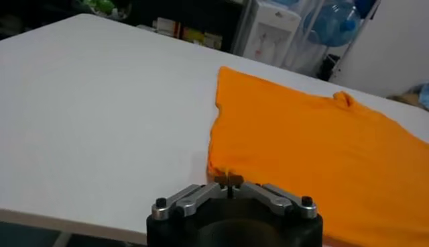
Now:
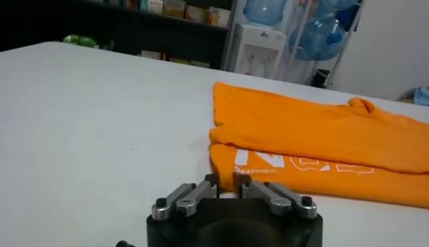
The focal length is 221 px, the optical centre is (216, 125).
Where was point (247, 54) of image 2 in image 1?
[259, 33]
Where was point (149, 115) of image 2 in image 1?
[166, 91]
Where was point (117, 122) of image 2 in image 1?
[143, 95]
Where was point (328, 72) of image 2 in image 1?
[338, 58]
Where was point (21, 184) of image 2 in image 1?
[89, 131]
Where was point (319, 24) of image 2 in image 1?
[336, 9]
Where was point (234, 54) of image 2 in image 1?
[247, 31]
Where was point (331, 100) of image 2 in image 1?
[320, 91]
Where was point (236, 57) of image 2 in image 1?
[249, 35]
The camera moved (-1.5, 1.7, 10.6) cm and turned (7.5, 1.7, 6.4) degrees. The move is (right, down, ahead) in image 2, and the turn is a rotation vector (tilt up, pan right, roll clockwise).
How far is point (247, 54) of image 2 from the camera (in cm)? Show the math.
In image 1: (259, 33)
Lens distortion: small
Without the rotation = (259, 33) rotated by (-7.5, -1.7, -6.4) degrees = (242, 62)
Parallax in y = 62 - 54 = 8 px, too small to triangulate
Depth by eye: about 144.5 cm
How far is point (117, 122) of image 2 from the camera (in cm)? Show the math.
In image 1: (143, 95)
Lens distortion: small
Without the rotation = (143, 95) rotated by (-7.5, -1.7, -6.4) degrees = (135, 133)
Parallax in x = 135 - 117 = 18 px
Pixels from centre = 135 - 216 = -81 px
Depth = (focal length * move right - pixels from centre * move ahead) / parallax = (221 * (-1.5) - (-81) * 10.6) / 18 = (-331.5 - (-858.6)) / 18 = 527.1 / 18 = 29.3 cm
